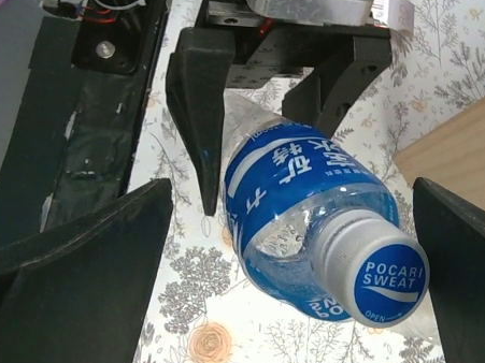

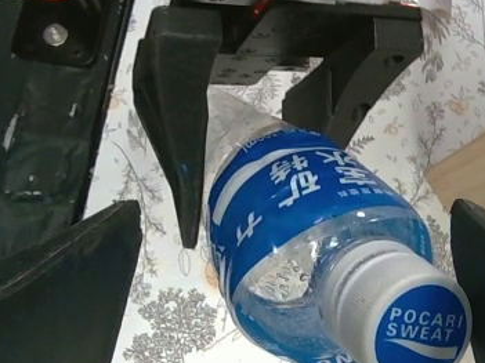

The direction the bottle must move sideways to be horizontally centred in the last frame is left.
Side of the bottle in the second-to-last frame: right.
